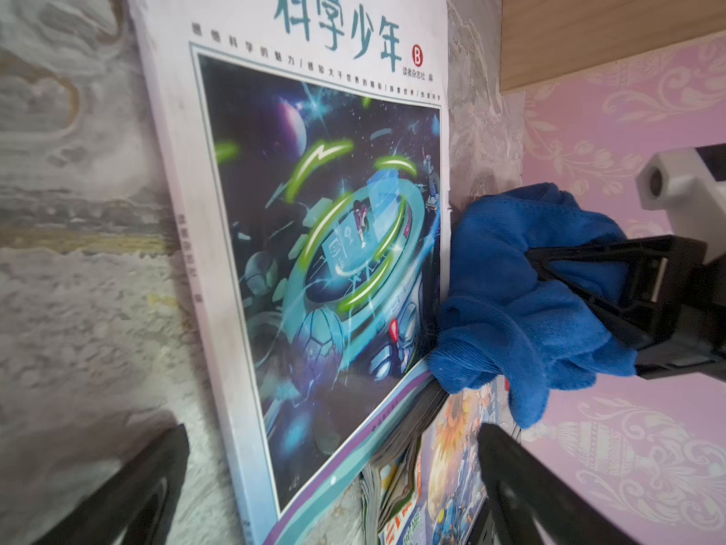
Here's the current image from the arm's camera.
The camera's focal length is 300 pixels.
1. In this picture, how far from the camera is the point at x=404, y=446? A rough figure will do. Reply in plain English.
Along the camera's viewing axis, the point at x=404, y=446 is 19cm out.
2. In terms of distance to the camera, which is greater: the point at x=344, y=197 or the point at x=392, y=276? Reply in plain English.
Of the point at x=344, y=197 and the point at x=392, y=276, the more distant from the viewpoint is the point at x=392, y=276.
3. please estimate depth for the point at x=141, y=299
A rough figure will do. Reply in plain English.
The point at x=141, y=299 has a depth from the camera of 8cm.
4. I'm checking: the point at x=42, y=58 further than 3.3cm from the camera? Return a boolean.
True
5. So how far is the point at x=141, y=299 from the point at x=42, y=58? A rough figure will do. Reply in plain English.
distance from the point at x=141, y=299 to the point at x=42, y=58 is roughly 6cm
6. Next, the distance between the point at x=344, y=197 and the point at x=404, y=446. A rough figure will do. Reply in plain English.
The point at x=344, y=197 and the point at x=404, y=446 sit about 15cm from each other.
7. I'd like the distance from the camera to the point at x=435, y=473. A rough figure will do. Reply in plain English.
The point at x=435, y=473 appears at a camera distance of 24cm.
